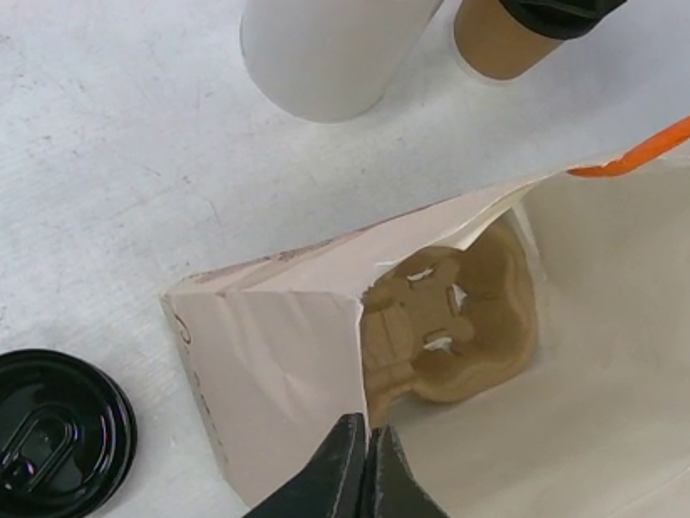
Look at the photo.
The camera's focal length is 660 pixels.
Query: Suppose a robot drags the brown cup carrier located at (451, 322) a little to the left. Relative to the image, is that away from the centre or toward the centre?
Result: Toward the centre.
Query: Would a coin placed midway between the brown cup carrier and the black lid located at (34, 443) be on the right of the black lid in the photo?
Result: Yes.
Query: A horizontal line sweeps up the photo from the bottom edge. Which of the white cup or the brown cup carrier does it touch first?
Result: The brown cup carrier.
Query: If I crop the image to keep only what lies left of the gripper, will the black lid still be in the crop?
Result: Yes.
